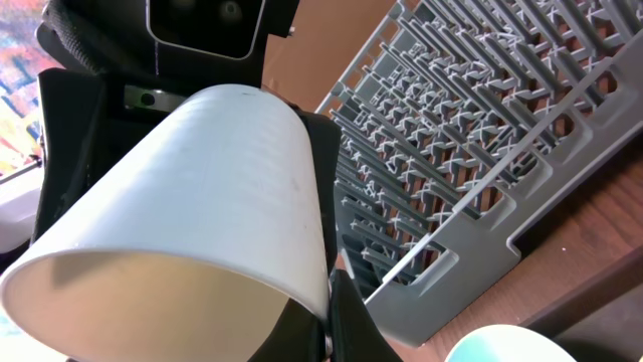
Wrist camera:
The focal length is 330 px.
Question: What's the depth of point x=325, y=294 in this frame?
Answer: 7.7 cm

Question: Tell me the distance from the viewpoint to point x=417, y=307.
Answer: 33.1 cm

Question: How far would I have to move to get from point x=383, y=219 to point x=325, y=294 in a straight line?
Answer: 41.9 cm

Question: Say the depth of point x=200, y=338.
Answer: 11.1 cm

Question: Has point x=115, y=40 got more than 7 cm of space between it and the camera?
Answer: Yes

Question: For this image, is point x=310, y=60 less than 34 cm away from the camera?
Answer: No

